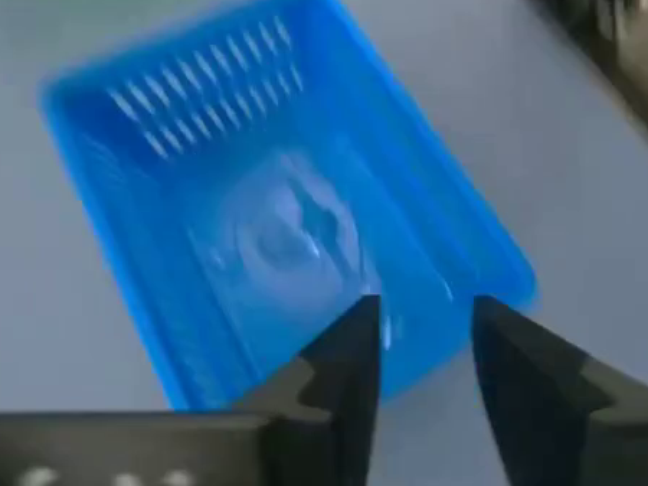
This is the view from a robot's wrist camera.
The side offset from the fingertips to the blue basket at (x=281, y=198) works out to 0.060 metres left.
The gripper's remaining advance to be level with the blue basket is 0.117 metres.
